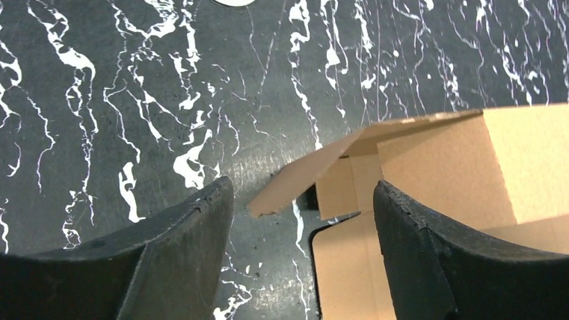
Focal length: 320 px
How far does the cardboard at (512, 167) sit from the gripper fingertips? About 106 mm
